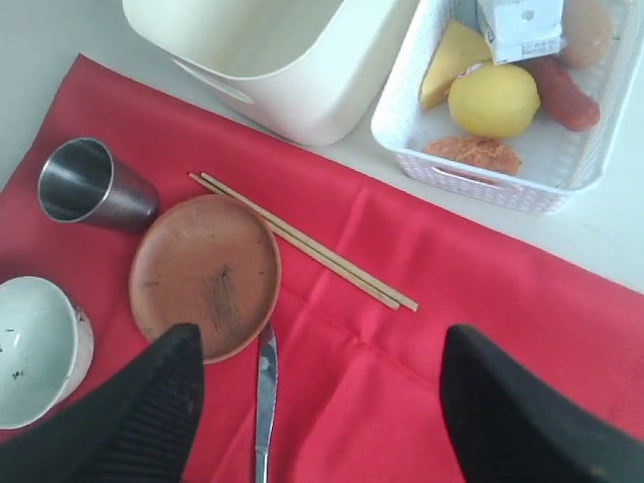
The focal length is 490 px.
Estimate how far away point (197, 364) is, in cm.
11.3
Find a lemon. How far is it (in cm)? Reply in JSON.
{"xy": [493, 100], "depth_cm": 36.3}
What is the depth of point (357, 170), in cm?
43.4
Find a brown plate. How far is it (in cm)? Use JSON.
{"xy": [206, 269], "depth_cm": 44.8}
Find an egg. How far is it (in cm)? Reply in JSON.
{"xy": [587, 17], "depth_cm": 36.9}
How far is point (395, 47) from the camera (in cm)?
42.1
